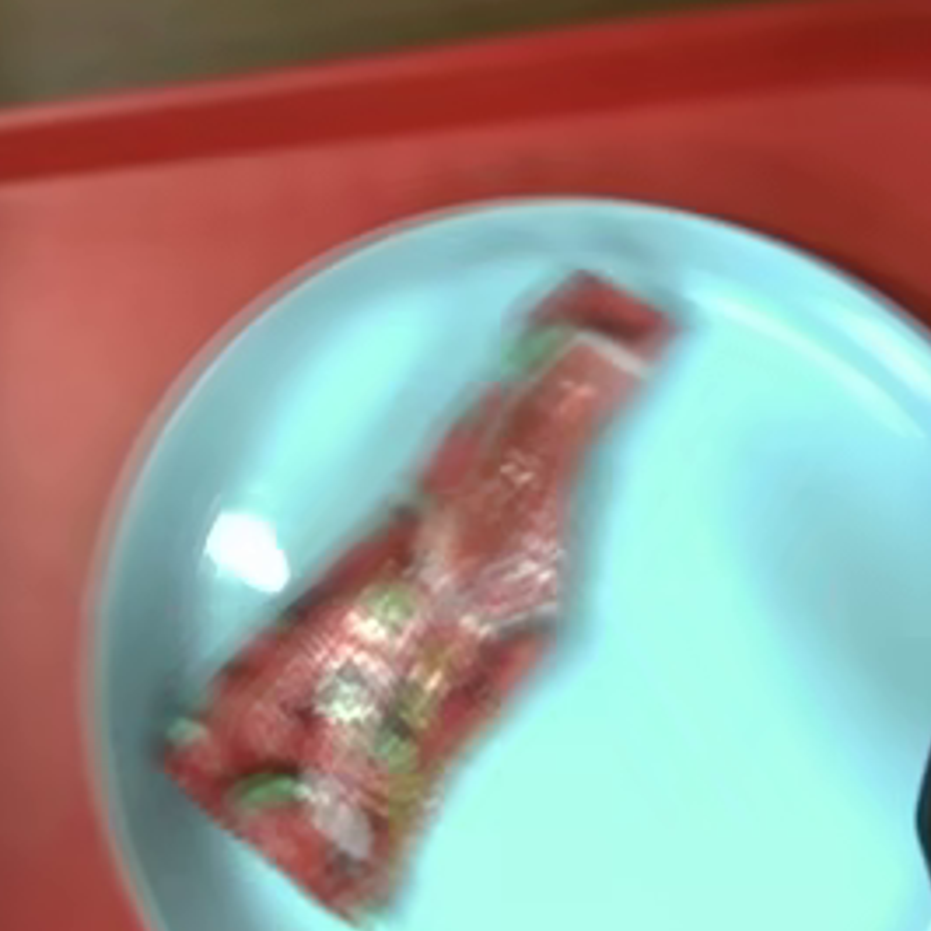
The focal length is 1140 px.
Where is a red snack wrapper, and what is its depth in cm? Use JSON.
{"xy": [362, 691], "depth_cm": 22.7}
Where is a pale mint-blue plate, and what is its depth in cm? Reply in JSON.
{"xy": [845, 579], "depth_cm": 20.9}
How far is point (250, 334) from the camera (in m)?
0.227
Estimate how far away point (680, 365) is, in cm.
21.8
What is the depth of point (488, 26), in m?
0.243
